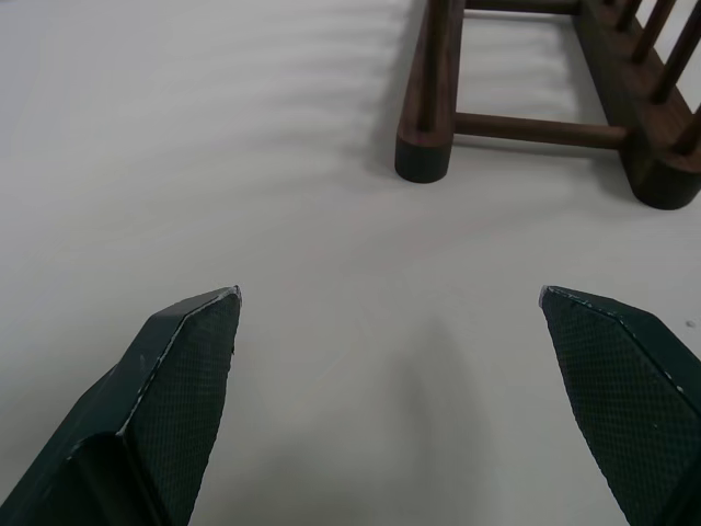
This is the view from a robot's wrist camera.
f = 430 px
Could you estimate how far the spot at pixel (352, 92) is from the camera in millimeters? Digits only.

234

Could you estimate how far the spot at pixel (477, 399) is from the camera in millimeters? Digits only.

122

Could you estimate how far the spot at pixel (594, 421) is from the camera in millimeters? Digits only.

81

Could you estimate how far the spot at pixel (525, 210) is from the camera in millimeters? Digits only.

171

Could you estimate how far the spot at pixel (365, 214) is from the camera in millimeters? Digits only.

173

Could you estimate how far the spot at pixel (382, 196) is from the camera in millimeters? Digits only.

179

